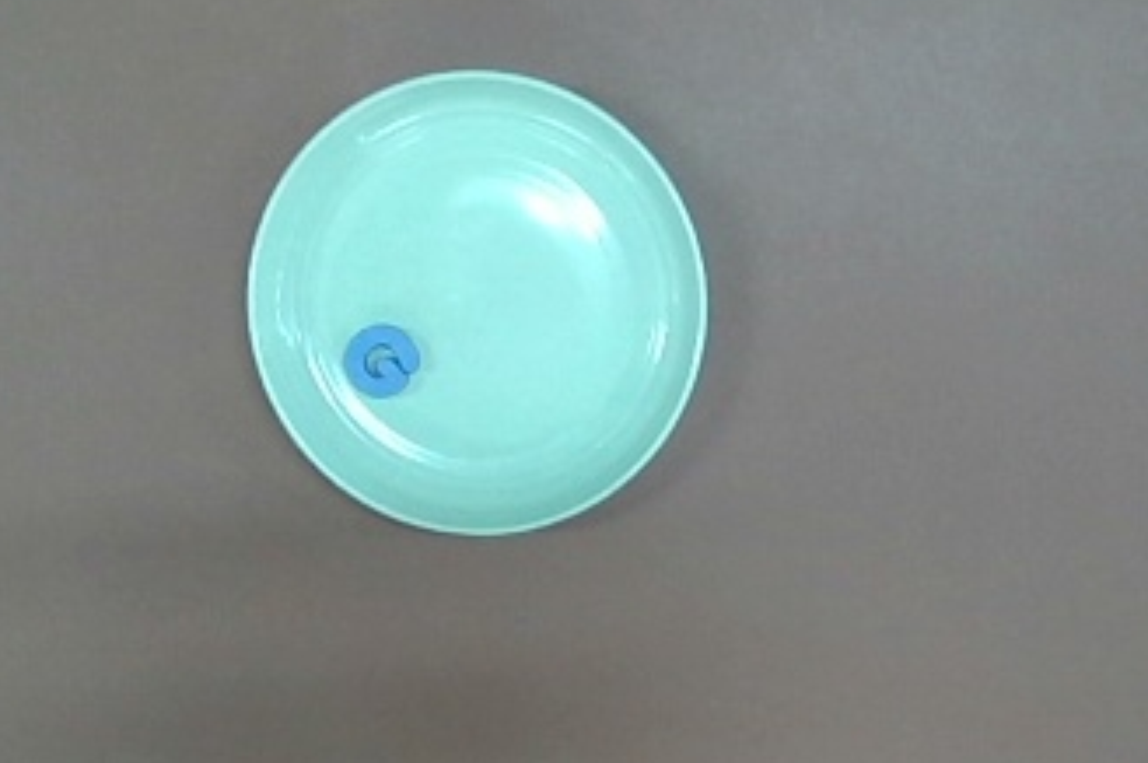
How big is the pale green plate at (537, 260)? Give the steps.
True span ≈ 19.9 cm
Opposite edges: (374, 97), (582, 513)
Span in pixels = sqrt((582 - 374)^2 + (513 - 97)^2) = 465 px
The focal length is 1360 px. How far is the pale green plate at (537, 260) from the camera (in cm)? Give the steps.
Distance from the camera = focal length * true span / span in pixels = 1360 * 19.9 / 465 = 58.2 cm
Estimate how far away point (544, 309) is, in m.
0.60
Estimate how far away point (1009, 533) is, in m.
0.62
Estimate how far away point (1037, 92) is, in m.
0.59
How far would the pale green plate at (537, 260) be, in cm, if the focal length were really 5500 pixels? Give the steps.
Distance from the camera = focal length * true span / span in pixels = 5500 * 19.9 / 465 = 235.4 cm
